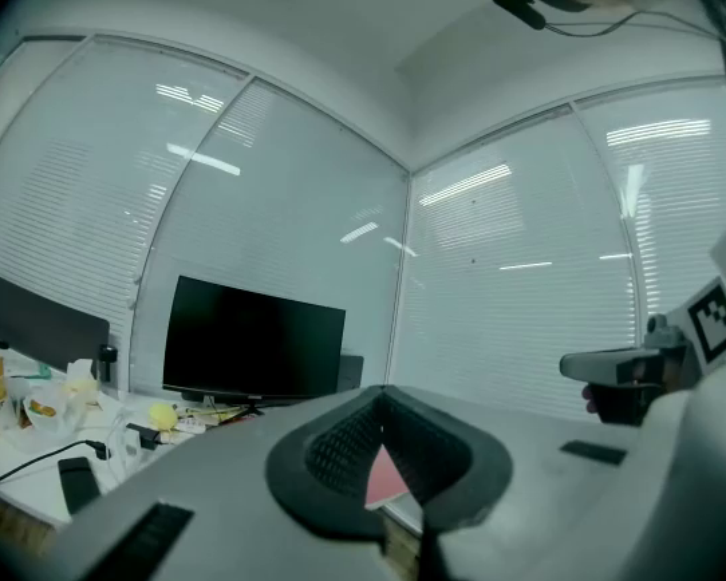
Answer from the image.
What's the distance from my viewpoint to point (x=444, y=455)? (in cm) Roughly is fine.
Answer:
6 cm
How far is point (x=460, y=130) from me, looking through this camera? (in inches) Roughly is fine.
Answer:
44 in
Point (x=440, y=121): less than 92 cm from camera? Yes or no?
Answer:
no
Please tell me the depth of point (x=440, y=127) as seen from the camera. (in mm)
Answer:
1262 mm
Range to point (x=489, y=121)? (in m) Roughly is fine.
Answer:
0.92 m
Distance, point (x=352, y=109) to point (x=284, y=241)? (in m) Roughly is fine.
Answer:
1.10 m
